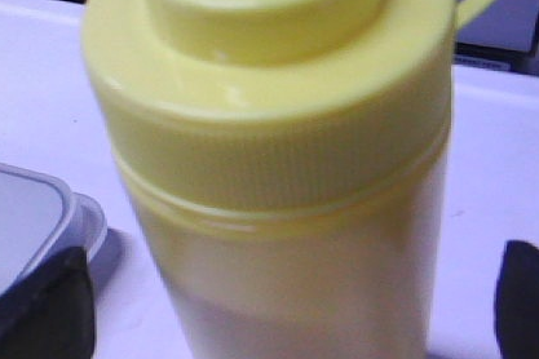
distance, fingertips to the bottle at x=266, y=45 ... 51 mm.
